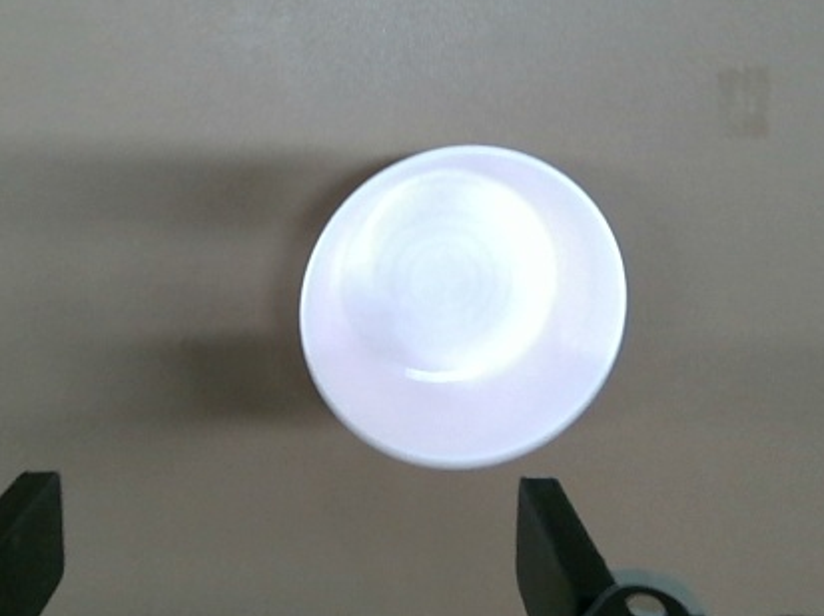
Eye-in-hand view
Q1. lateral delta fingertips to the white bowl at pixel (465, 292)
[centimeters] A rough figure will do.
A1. right: 6 cm

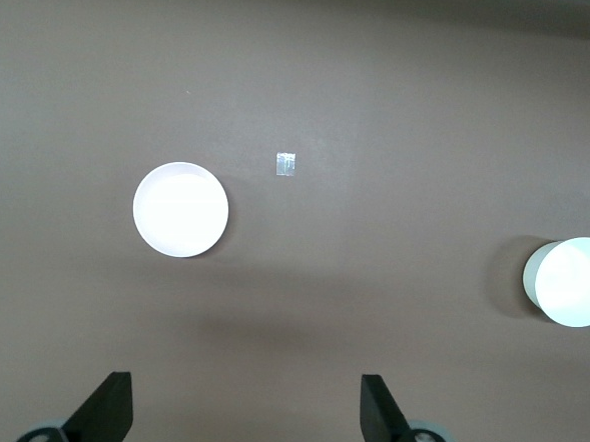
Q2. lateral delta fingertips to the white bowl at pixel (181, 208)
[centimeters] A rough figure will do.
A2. left: 11 cm

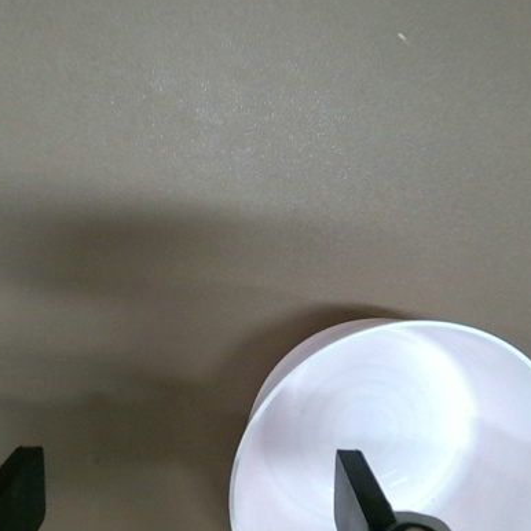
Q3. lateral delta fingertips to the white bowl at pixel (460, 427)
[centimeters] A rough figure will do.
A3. right: 11 cm

